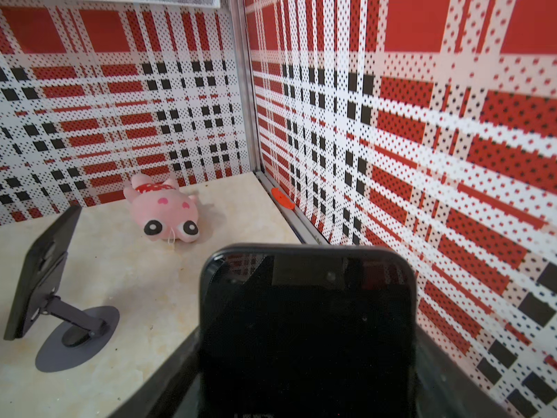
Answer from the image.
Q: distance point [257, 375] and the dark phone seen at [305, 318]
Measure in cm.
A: 2.4 cm or so.
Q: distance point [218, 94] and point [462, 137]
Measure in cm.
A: 63.3 cm or so.
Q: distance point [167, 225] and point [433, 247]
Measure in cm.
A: 43.3 cm or so.
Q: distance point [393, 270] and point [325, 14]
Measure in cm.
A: 35.6 cm or so.
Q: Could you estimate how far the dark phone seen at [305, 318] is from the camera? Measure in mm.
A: Maybe 75 mm.
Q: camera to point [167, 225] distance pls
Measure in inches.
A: 18.0 in, roughly.
